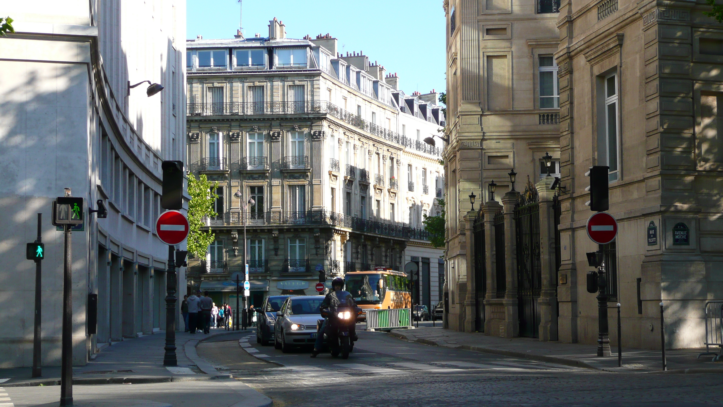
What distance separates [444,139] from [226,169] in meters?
31.4

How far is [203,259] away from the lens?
6838cm

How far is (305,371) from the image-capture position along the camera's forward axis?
615 inches

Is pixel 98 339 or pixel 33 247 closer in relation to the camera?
pixel 33 247

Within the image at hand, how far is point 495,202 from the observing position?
28.9 m

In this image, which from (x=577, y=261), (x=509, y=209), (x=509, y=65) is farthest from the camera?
(x=509, y=65)

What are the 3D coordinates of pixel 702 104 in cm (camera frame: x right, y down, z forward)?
(697, -202, 1903)

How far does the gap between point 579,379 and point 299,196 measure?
5661 centimetres

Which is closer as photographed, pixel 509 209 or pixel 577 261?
pixel 577 261

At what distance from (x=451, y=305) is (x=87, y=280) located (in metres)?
21.0

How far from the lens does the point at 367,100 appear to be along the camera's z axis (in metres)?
77.1

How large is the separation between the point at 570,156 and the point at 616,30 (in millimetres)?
3444

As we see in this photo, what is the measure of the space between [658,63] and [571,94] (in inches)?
167

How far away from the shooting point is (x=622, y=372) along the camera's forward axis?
14672 millimetres

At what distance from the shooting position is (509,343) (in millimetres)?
23141

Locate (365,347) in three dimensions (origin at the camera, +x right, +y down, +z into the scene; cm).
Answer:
(11, 357, 2319)

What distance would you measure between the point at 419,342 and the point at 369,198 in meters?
48.9

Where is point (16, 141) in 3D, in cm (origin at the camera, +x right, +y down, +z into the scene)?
(-649, -117, 1756)

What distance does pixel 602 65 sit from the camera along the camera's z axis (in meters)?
21.3

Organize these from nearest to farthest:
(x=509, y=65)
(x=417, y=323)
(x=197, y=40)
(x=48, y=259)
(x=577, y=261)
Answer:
(x=48, y=259)
(x=577, y=261)
(x=509, y=65)
(x=417, y=323)
(x=197, y=40)

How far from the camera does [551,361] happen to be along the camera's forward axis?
17391 millimetres

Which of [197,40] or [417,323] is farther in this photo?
[197,40]

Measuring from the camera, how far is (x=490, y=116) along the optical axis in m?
35.8
